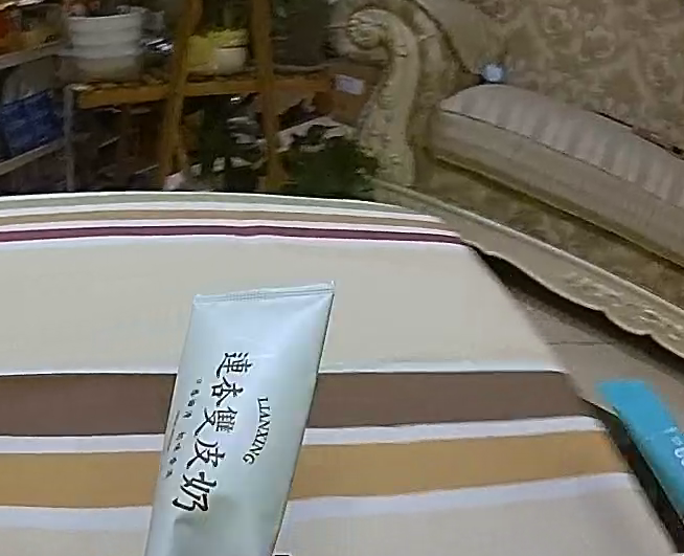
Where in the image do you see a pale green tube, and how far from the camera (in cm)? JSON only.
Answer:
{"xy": [240, 466], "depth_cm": 11.2}

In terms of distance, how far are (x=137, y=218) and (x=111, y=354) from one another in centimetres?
12.6

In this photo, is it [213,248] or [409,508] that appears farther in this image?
[213,248]

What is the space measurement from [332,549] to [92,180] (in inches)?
59.18

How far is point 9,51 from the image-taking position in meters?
1.147

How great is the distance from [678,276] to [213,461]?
1573 mm

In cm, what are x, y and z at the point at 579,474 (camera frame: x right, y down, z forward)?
(9.4, 6.9, 22.7)

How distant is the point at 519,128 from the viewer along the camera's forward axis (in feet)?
4.888

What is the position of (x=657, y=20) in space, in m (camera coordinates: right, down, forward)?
(1.038, -0.868, 1.777)

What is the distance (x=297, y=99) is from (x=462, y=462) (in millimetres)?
2614

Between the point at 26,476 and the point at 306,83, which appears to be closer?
the point at 26,476

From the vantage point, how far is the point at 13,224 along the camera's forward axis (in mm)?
322

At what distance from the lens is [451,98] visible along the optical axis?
157.3 cm

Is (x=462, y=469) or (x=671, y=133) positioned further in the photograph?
(x=671, y=133)

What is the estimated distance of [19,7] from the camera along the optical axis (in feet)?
4.096

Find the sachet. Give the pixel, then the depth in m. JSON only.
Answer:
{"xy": [658, 446], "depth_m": 0.165}

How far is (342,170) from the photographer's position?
1506mm

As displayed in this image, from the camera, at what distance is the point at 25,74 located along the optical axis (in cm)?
124.0

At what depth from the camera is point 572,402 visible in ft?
0.874
